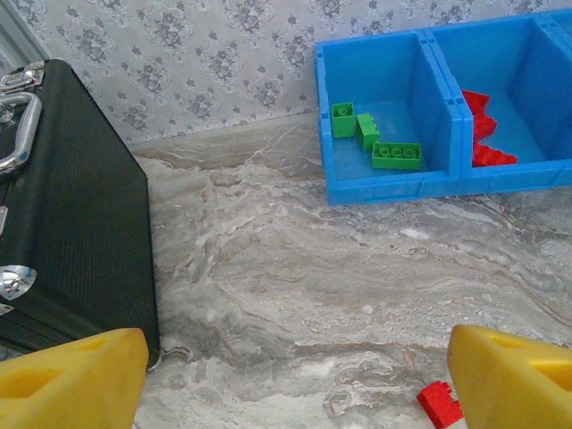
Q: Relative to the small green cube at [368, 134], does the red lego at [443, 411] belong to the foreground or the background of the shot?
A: the foreground
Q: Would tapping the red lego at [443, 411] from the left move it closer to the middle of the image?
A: no
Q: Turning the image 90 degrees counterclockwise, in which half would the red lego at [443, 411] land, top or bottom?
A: top
